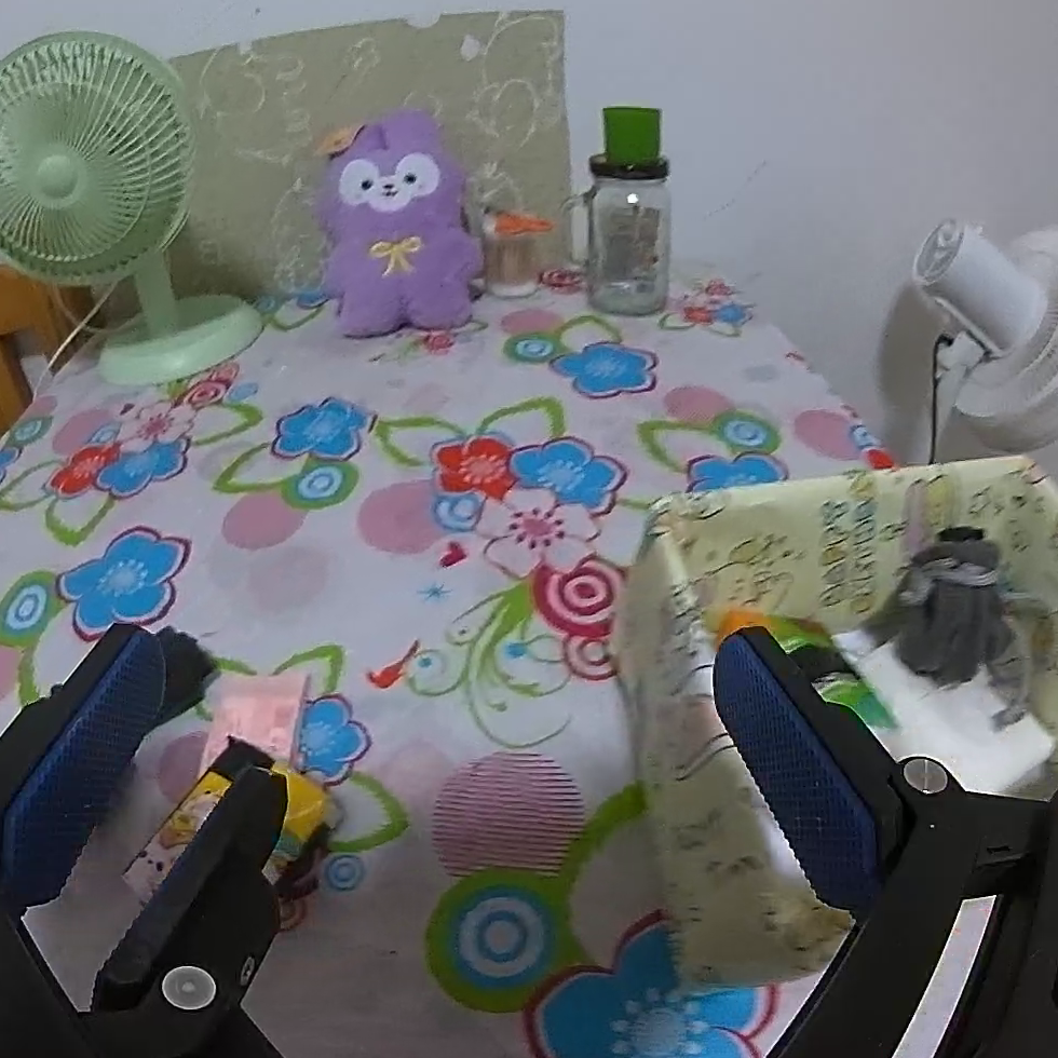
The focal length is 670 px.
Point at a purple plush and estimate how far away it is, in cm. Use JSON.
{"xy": [403, 255], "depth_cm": 56.5}
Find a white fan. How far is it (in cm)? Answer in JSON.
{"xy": [1003, 381], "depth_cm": 54.2}
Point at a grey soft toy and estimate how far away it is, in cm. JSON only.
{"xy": [949, 625], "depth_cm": 19.5}
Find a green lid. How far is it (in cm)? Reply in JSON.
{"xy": [632, 127], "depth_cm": 50.0}
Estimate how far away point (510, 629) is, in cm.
30.6
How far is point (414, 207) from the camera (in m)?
0.57
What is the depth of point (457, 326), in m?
0.59
